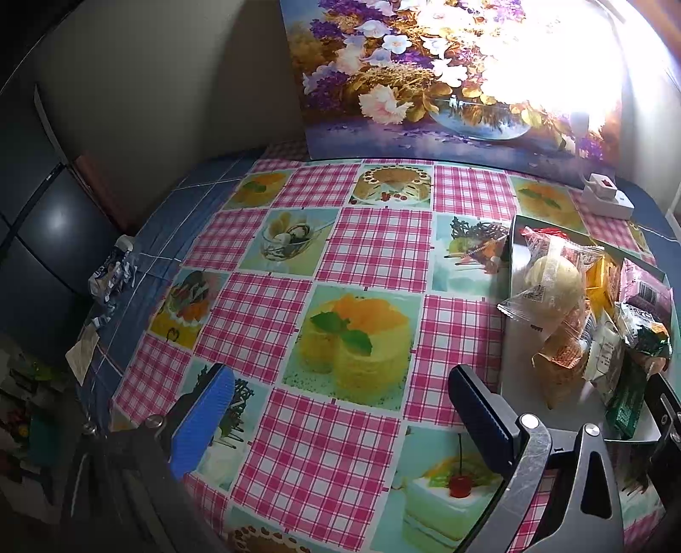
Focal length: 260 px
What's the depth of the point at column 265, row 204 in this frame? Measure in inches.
15.9 in
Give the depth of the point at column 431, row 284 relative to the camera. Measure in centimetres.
25.7 cm
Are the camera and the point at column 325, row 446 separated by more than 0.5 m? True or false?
False
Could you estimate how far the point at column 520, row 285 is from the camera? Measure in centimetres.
22.4 cm
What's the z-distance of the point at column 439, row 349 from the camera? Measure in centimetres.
21.9 cm
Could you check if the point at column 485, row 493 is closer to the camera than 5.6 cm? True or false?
False
